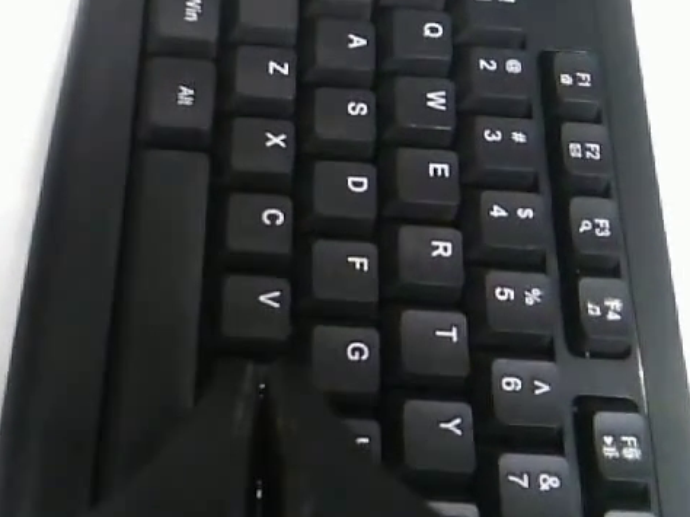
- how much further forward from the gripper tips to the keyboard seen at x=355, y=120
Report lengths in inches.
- The keyboard seen at x=355, y=120 is 2.6 in ahead.
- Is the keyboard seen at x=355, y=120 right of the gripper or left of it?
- Right, judging by the image.
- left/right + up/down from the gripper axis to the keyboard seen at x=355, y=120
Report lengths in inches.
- The gripper should go 0.9 in right and 1.7 in up.
